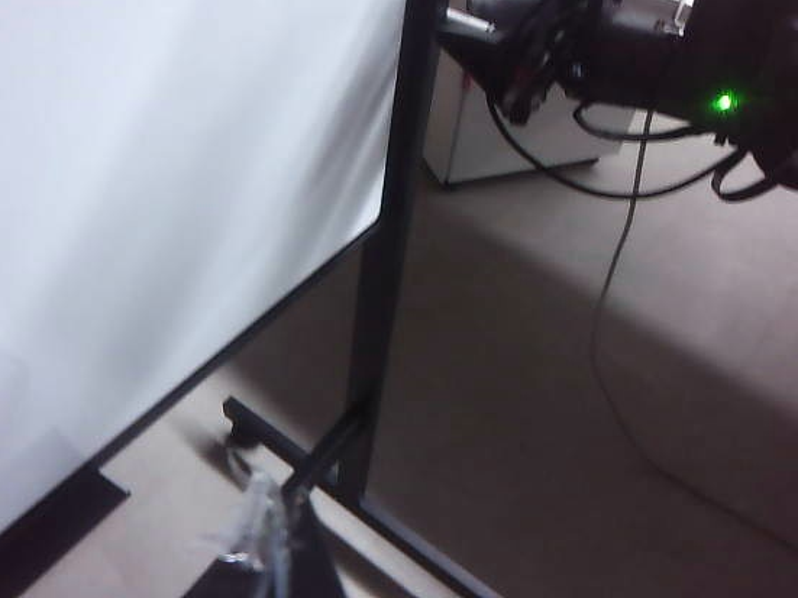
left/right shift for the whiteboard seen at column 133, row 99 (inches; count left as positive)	4
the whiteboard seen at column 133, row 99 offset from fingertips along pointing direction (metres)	0.24
